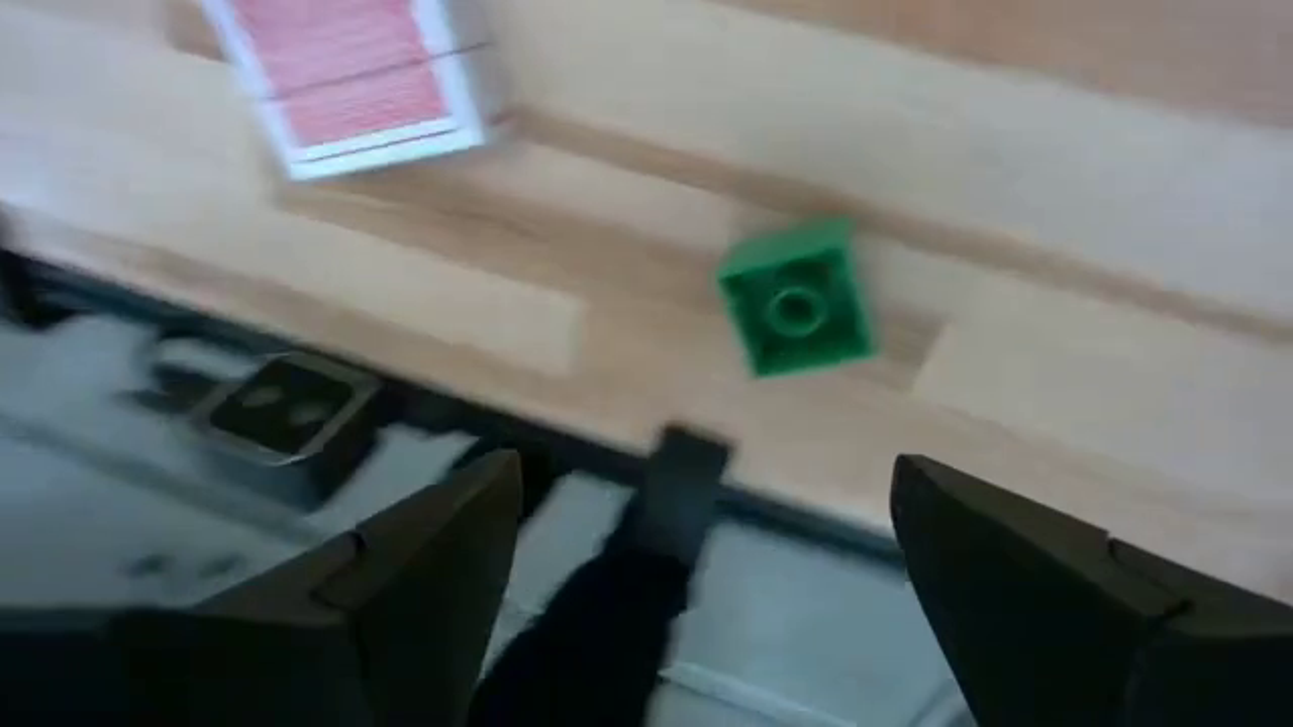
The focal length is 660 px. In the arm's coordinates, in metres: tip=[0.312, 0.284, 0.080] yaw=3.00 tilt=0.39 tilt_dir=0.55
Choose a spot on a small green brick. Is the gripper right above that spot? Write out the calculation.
Small green brick: at (792, 303)
Spot straight below the gripper: (775, 290)
Offset right in the image ≈ 0.005 m
Offset up in the image ≈ -0.005 m
Image right, in the arm's axes = (cos(yaw), sin(yaw)) = (cos(3.00), sin(3.00)) = (-0.990, 0.141)
Image up, in the arm's axes = (-sin(yaw), cos(yaw)) = (-0.141, -0.990)
Move = offset right × image right + offset up × image up = 0.005 × (-0.990, 0.141) + (-0.005) × (-0.141, -0.990) = (-0.004, 0.006) m
Target = tip + move = (0.312, 0.284) + (-0.004, 0.006) = (0.308, 0.290) m
Length of the move = √((-0.004)² + 0.006²) = 0.007 m
Lined up (within 0.02 m)? 0.007 < 0.02, so yes
